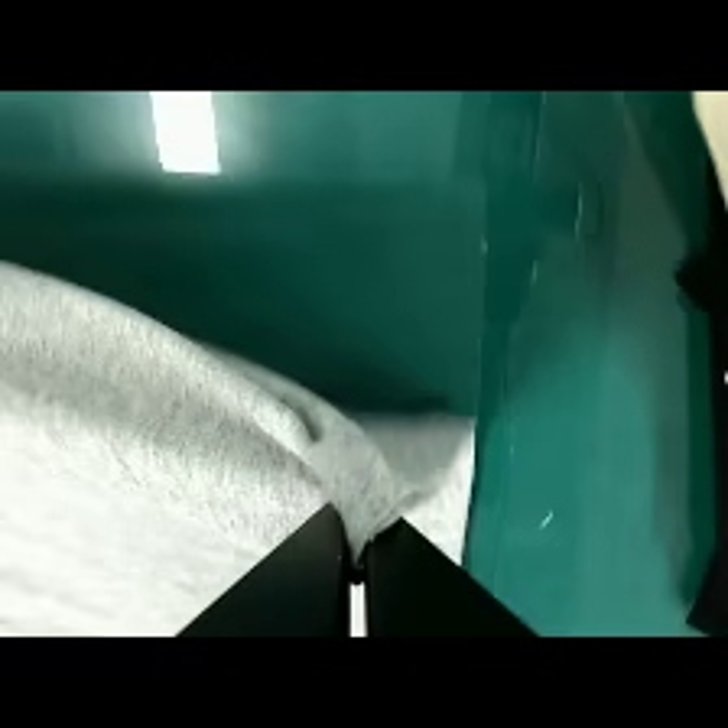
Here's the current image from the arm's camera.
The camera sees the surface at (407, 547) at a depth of 137mm.
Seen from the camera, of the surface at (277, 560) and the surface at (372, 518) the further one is the surface at (372, 518).
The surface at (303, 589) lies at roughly 117mm from the camera.
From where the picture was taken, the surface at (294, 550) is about 134mm away.
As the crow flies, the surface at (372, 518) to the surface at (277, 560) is 30mm.
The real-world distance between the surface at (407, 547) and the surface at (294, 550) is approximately 21mm.
